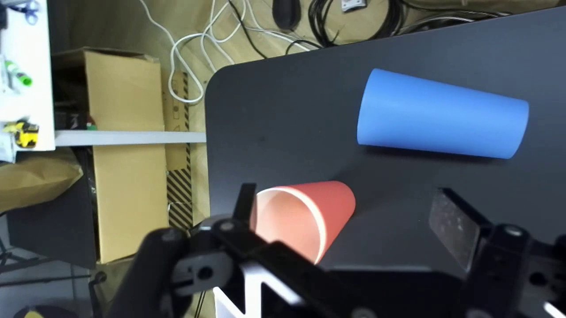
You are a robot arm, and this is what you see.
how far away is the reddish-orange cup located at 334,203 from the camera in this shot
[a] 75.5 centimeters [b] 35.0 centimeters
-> [b]
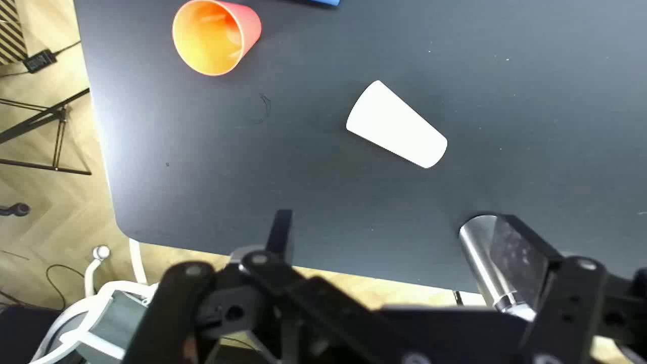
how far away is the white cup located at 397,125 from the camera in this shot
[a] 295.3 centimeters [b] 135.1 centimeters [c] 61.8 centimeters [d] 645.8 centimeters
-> [c]
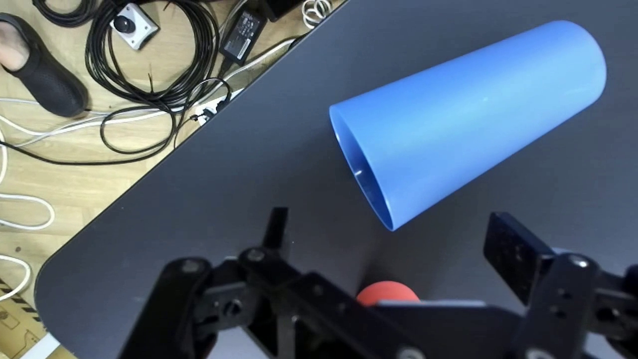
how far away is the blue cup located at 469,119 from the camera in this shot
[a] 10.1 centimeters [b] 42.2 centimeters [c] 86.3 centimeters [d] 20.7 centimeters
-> [d]
